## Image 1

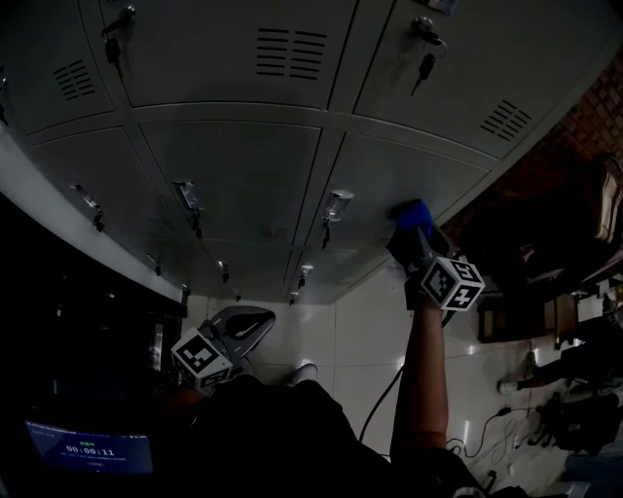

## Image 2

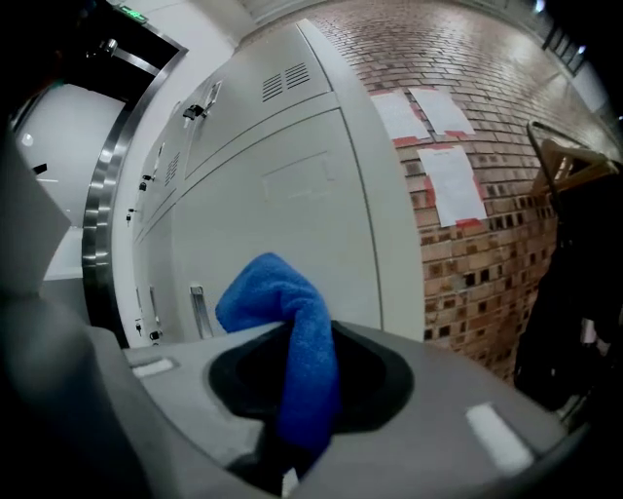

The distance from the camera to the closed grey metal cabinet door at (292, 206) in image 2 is 12 centimeters.
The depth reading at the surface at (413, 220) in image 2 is 9 centimeters.
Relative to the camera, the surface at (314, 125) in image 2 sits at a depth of 11 centimeters.
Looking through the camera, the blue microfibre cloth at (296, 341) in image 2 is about 8 centimeters away.
